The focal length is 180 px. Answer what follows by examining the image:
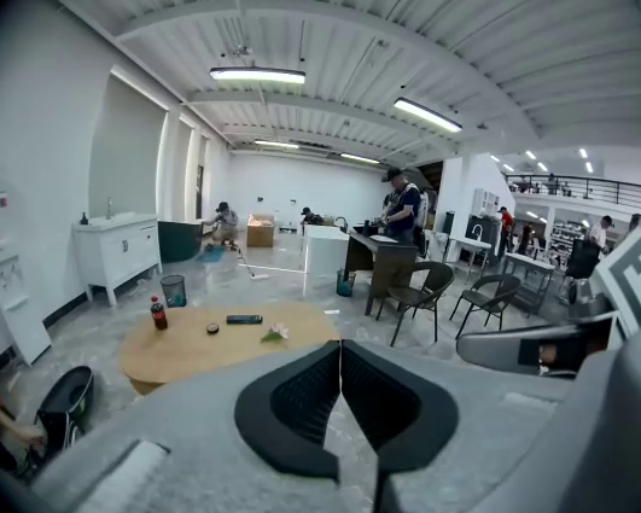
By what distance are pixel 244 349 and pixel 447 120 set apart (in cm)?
343.3

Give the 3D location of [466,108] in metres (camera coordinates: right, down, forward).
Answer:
(2.185, -2.323, 1.784)

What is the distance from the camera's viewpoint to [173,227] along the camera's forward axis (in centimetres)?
234.5

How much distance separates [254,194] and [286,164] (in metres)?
1.320

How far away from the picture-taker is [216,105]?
9.534 ft

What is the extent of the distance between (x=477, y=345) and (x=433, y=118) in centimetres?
316.1

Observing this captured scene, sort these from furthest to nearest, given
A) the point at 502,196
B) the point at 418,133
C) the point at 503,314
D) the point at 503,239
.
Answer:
the point at 502,196, the point at 503,239, the point at 418,133, the point at 503,314

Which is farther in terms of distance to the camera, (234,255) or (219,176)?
(219,176)

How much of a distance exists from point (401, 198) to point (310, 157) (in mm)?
3861

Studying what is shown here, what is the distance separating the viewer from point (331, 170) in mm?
5213

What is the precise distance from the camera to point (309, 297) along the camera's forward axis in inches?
83.31

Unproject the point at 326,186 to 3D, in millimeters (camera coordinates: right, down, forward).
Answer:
(156, -2126, 5314)

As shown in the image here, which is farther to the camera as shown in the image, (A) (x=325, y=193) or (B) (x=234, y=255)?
(A) (x=325, y=193)

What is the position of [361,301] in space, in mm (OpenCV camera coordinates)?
(481, 536, 2097)

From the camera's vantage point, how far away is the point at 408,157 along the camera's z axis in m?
4.719

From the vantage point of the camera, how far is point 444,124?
2.008 m

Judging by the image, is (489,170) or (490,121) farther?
(489,170)

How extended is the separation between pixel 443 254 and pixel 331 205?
3.471 meters

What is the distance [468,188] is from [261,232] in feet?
15.445

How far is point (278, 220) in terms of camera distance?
5.464m

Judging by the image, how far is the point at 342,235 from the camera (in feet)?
9.757

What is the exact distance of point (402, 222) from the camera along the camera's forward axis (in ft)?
6.843

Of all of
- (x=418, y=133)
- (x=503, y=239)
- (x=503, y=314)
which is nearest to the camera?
(x=503, y=314)
